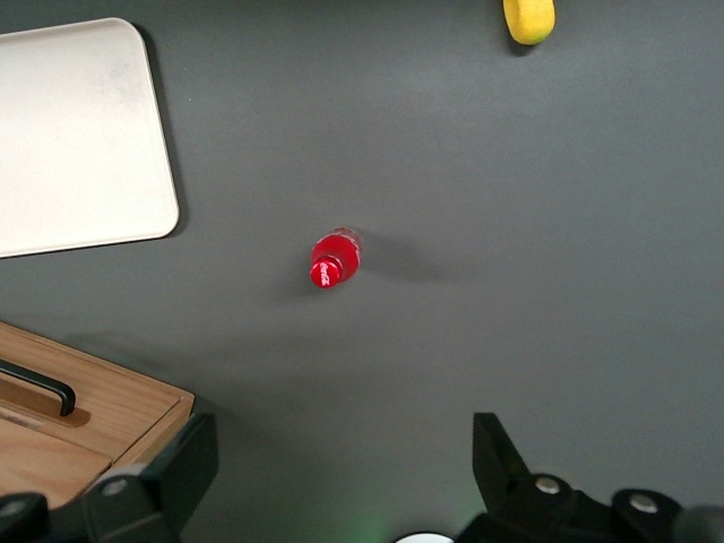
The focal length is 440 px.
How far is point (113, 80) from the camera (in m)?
0.547
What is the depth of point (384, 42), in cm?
52.6
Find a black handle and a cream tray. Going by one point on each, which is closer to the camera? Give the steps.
Black handle: at (43, 380), depth ≈ 50.0 cm
Cream tray: at (80, 136), depth ≈ 56.2 cm
Depths: 50.0 < 56.2
Answer: black handle
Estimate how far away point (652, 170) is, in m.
0.544
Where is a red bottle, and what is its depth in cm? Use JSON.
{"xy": [335, 260], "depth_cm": 40.9}
